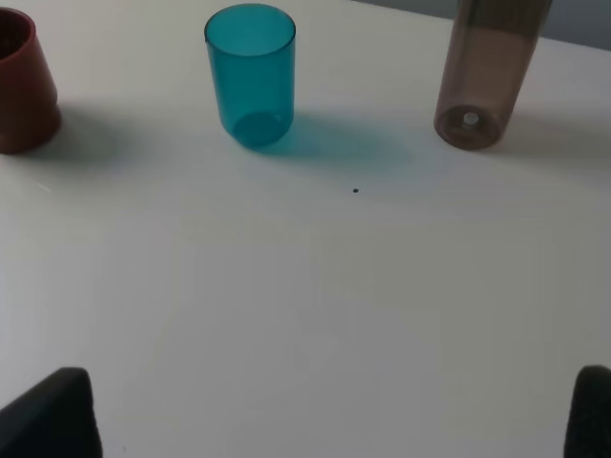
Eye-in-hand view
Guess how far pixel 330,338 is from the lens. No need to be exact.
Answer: 40 cm
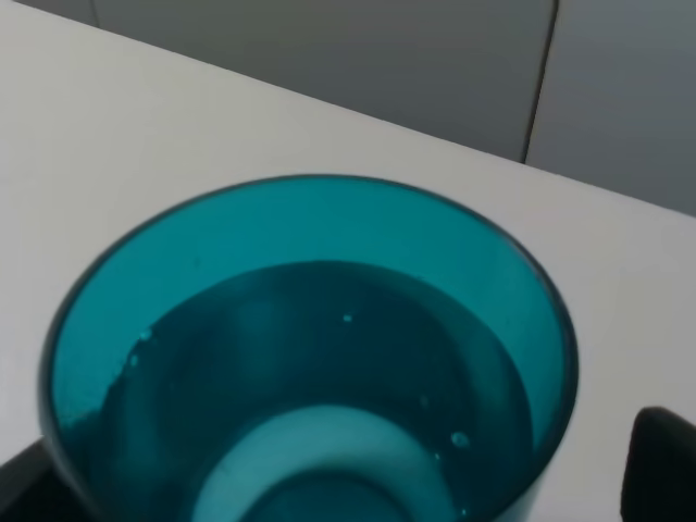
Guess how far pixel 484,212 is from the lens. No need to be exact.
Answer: 28 cm
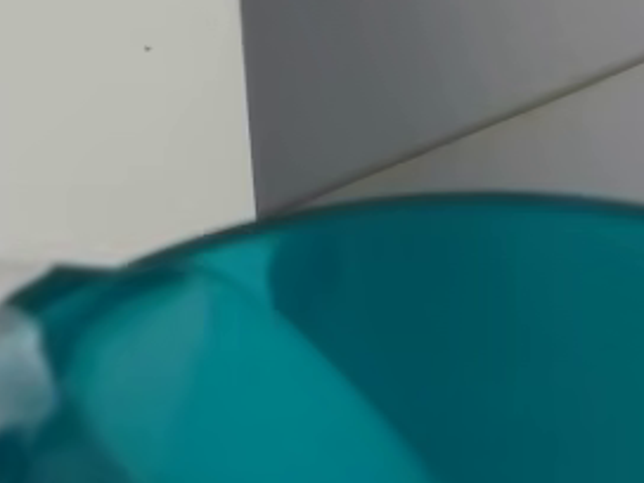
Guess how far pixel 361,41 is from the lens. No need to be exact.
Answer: 54 cm
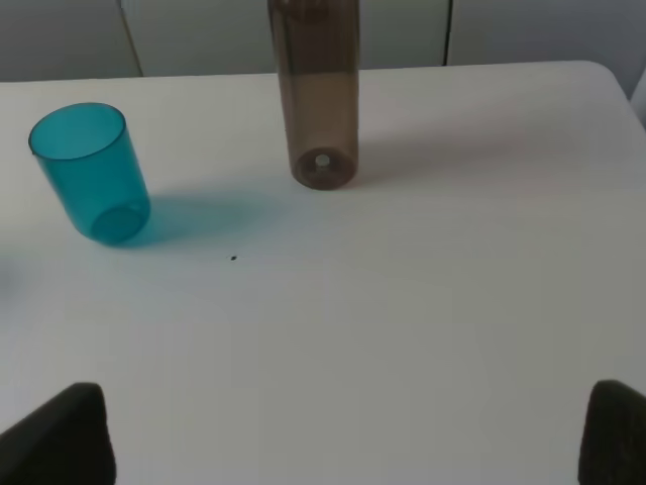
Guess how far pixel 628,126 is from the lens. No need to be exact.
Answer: 57 cm
